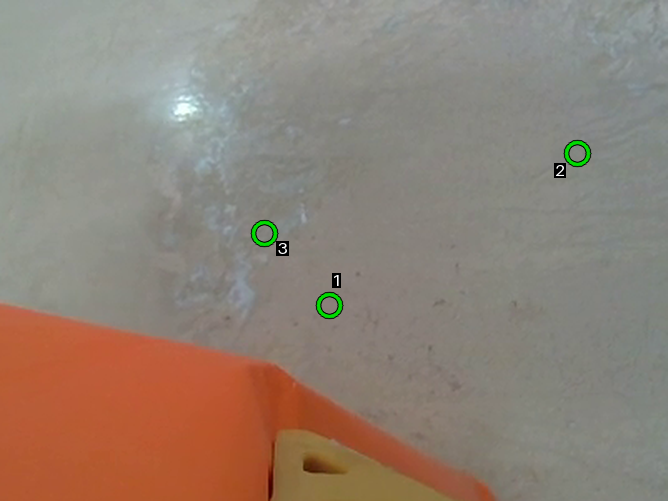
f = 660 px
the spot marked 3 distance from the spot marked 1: 47mm.
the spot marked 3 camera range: 290mm.
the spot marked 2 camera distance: 250mm.
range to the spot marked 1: 267mm.
